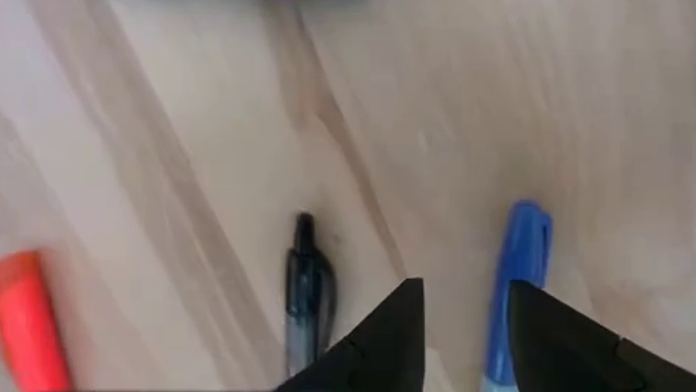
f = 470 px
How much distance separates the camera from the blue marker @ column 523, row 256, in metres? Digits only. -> 0.123
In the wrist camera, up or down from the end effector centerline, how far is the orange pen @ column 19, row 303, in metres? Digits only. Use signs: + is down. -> 0.022
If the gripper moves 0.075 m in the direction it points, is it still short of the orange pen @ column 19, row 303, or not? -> no
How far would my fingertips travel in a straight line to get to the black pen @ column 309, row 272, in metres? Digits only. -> 0.048
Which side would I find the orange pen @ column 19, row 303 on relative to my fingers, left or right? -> left
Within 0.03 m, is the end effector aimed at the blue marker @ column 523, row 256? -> yes
